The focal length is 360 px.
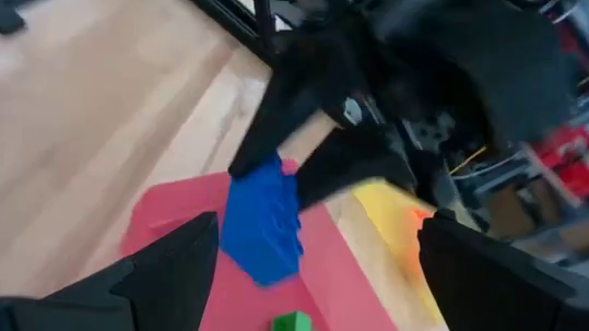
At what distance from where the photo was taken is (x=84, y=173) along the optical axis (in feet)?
0.946

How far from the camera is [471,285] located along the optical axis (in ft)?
0.263

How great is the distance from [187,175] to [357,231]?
25.7cm

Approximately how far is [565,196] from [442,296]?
3.393 m

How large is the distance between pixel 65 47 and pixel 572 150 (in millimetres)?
3349

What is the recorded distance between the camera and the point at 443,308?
92 millimetres

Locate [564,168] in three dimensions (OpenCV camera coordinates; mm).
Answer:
(2040, 25, 2720)

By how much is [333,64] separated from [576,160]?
3.273 metres

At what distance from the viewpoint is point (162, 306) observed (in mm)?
68

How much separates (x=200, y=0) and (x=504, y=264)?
58.9cm

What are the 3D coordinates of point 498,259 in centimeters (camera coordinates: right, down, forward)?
(4.2, 1.9, 7.3)

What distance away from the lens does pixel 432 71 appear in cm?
16.9

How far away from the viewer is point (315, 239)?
1.214 ft

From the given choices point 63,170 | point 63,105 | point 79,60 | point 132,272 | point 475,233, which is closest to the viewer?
point 132,272

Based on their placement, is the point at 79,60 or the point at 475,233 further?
the point at 79,60

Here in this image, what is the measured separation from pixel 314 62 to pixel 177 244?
0.369 feet

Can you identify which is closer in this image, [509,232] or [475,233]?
[475,233]

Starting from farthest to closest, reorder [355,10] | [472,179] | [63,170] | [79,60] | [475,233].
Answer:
[472,179], [79,60], [63,170], [355,10], [475,233]

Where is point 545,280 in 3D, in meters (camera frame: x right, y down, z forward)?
(0.045, 0.021, 0.065)

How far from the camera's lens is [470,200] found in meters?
3.044

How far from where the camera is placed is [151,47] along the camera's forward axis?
43.0 centimetres

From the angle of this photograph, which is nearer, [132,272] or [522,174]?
[132,272]

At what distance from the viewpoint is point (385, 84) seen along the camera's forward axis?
0.596 feet
